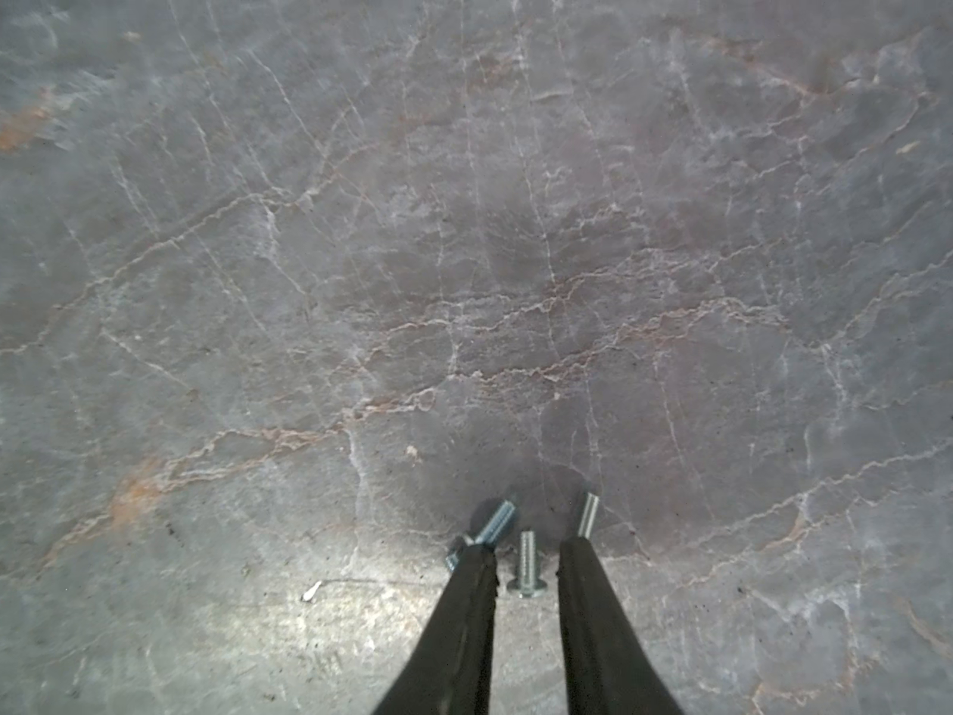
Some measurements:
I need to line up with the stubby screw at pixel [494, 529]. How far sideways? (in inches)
0.4 inches left
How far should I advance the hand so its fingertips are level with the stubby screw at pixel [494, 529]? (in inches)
0.8 inches
